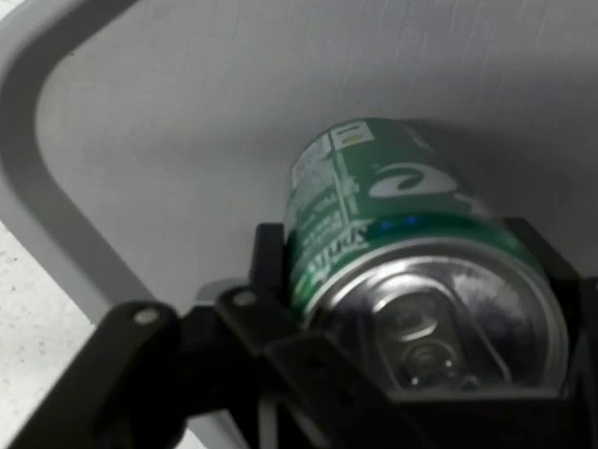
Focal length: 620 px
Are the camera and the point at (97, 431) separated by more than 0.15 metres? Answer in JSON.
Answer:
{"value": false}
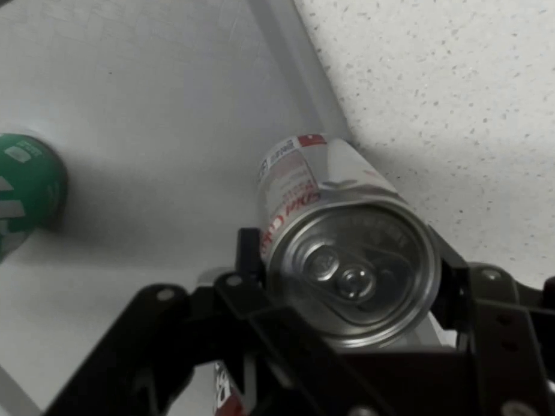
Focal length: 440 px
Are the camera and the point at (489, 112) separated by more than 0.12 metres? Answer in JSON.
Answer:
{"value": true}
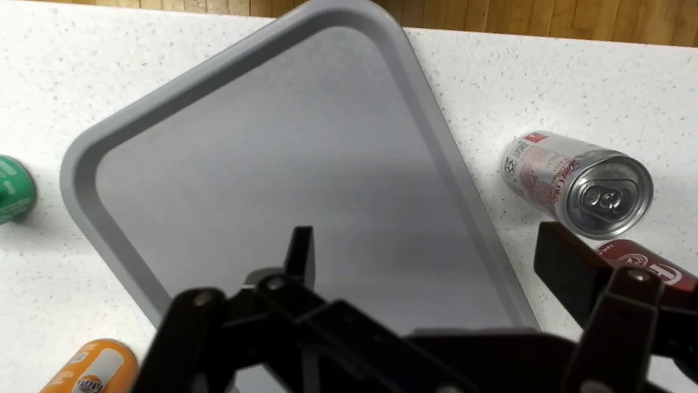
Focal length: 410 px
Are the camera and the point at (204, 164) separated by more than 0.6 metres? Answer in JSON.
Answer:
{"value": false}
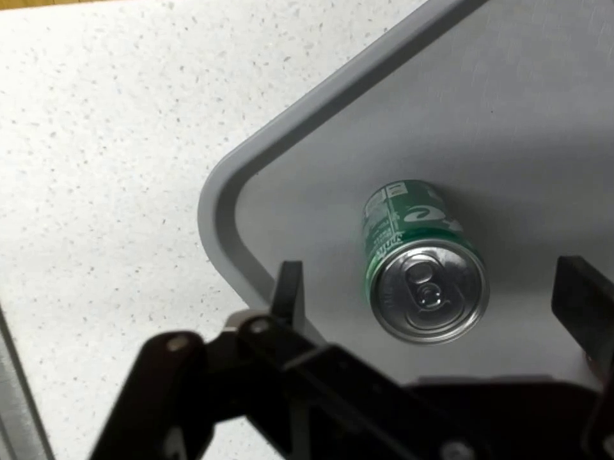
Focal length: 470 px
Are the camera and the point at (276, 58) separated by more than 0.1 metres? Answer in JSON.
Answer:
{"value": true}
